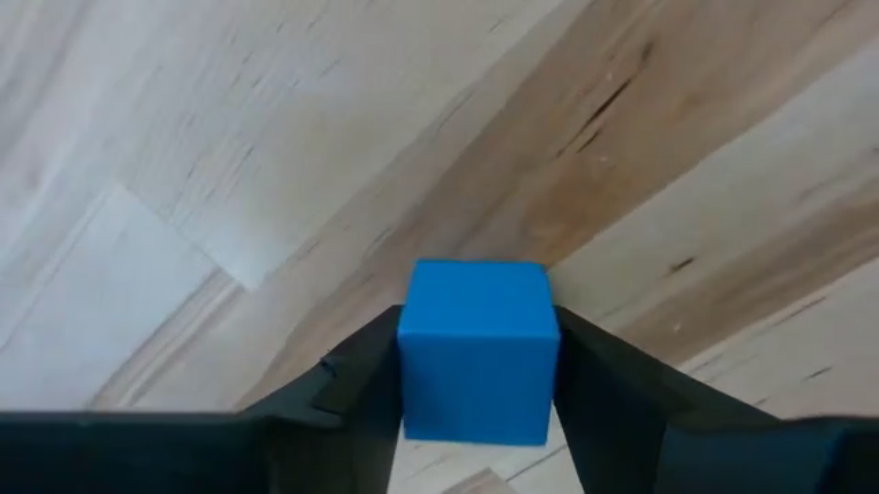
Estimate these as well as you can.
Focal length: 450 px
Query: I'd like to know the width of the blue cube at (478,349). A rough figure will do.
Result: The blue cube at (478,349): about 30 millimetres.
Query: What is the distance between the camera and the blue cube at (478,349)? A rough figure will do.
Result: Roughly 85 millimetres from the viewpoint.
